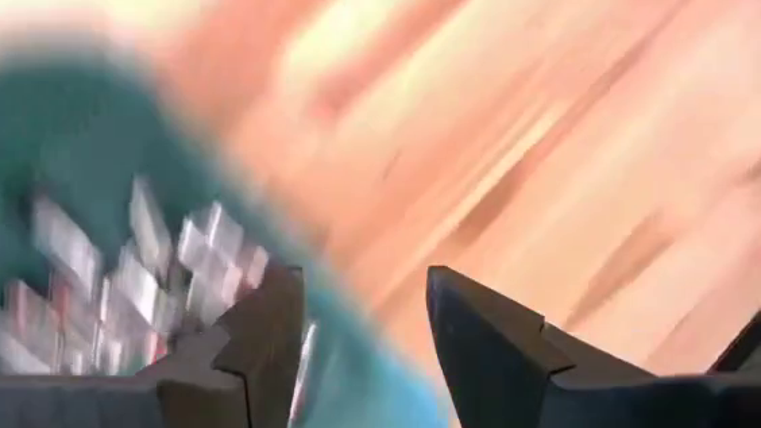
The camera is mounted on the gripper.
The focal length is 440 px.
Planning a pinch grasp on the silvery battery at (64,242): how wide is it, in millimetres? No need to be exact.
17
